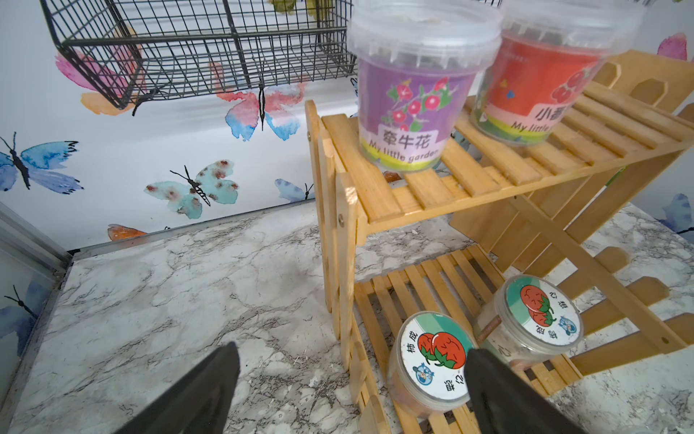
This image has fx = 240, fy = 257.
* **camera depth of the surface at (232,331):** 352 mm
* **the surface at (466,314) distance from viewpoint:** 368 mm
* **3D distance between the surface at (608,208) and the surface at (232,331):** 479 mm
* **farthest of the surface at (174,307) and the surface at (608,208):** the surface at (174,307)
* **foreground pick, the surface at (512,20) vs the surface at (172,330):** the surface at (512,20)
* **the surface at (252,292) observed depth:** 390 mm
